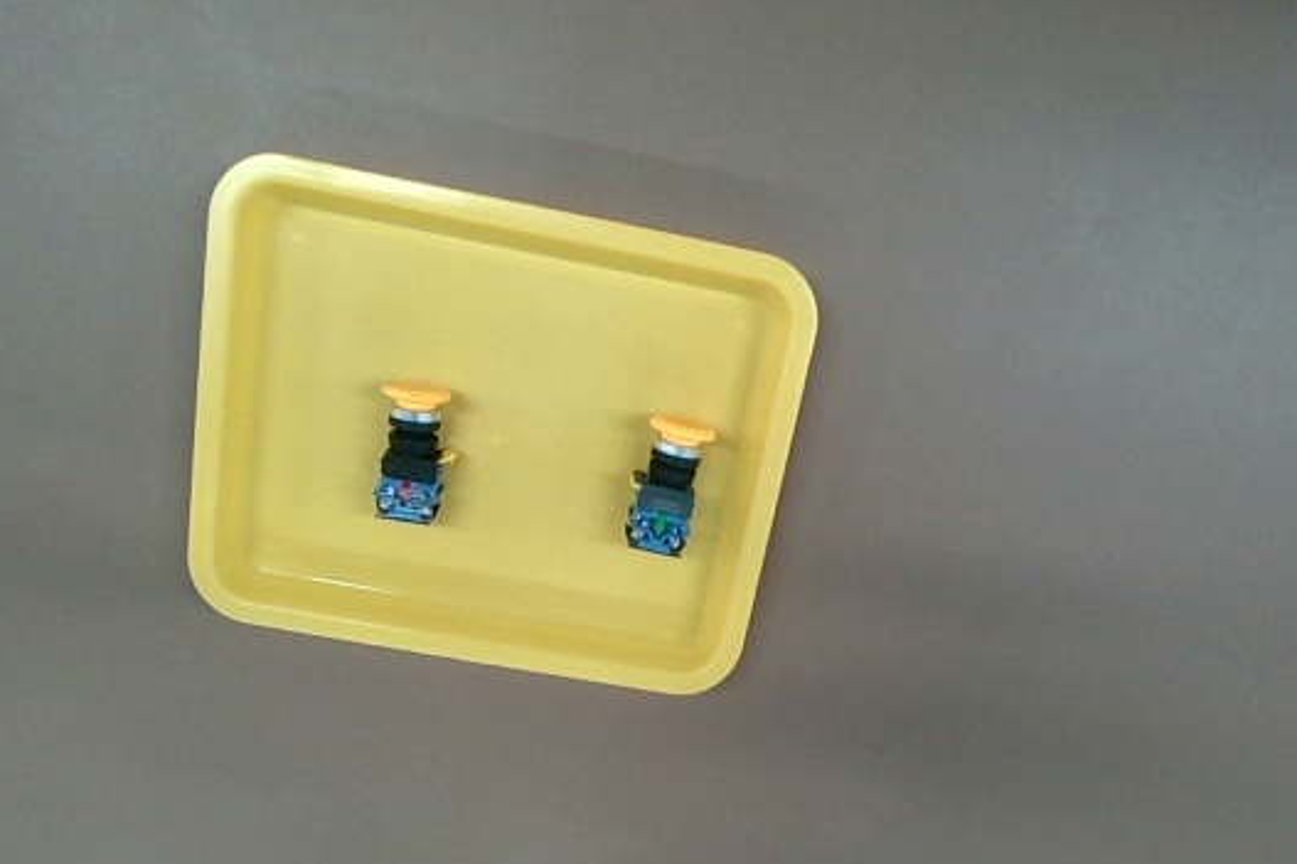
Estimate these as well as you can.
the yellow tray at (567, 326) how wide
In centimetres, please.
33.5 centimetres.
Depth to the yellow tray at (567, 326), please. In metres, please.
0.552 metres.
